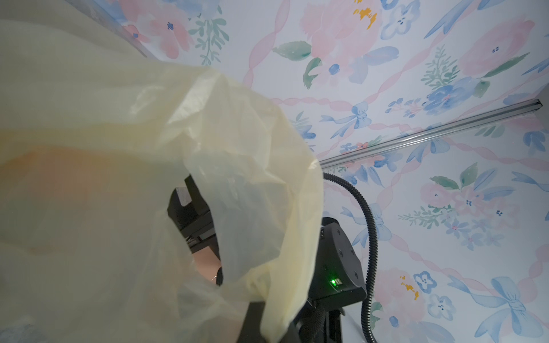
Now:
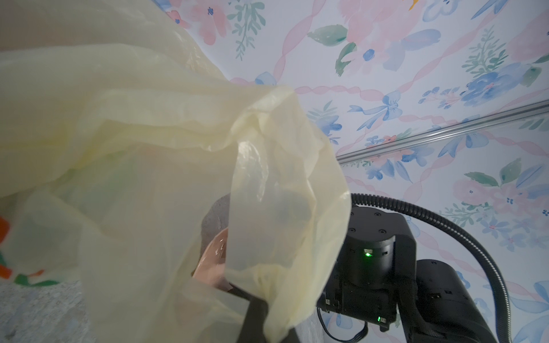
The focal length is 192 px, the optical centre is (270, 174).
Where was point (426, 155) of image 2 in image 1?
[395, 160]
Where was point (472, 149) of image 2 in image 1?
[436, 155]
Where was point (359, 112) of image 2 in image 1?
[331, 122]
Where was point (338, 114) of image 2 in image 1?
[311, 123]
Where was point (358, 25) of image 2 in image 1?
[321, 42]
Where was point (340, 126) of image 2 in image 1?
[313, 135]
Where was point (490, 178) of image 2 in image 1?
[452, 182]
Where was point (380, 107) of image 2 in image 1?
[350, 116]
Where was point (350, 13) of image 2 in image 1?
[312, 31]
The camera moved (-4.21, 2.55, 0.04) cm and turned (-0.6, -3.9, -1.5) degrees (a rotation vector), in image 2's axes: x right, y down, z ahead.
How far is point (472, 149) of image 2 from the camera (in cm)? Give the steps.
Match in image 1: (436, 155)
Lens distortion: small
Corrected for the turn = (436, 155) rotated by (0.6, 3.9, 1.5) degrees = (461, 156)
Shift in x = 461 - 472 = -11 px
Pixels from centre = 461 - 270 = 191 px
Depth = (focal length · move right - pixels from centre · move ahead) / shift = (192 · (-4.21) - 191 · 0.04) / (-11) = (-808.32 - 7.64) / (-11) = -815.96 / (-11) = 74.2 cm
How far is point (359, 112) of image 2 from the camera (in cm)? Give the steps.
Match in image 1: (331, 122)
Lens distortion: small
Corrected for the turn = (331, 122) rotated by (0.6, 3.9, 1.5) degrees = (347, 120)
Shift in x = 347 - 359 = -12 px
Pixels from centre = 347 - 270 = 77 px
Depth = (focal length · move right - pixels from centre · move ahead) / shift = (192 · (-4.21) - 77 · 0.04) / (-12) = (-808.32 - 3.08) / (-12) = -811.4 / (-12) = 67.6 cm
